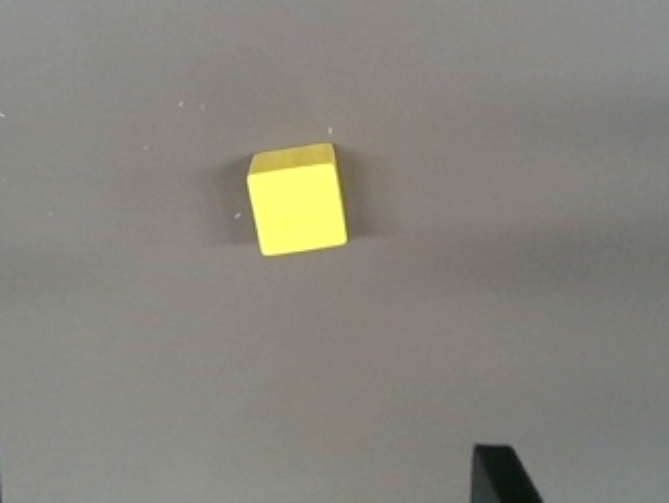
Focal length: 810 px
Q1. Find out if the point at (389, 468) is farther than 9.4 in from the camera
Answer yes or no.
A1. yes

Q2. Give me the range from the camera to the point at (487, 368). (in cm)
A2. 54.8 cm

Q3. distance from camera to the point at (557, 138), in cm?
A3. 49.1 cm

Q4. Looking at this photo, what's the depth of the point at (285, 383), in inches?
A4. 21.6 in

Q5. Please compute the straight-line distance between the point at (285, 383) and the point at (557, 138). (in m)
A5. 0.237 m

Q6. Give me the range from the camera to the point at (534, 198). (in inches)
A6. 19.9 in

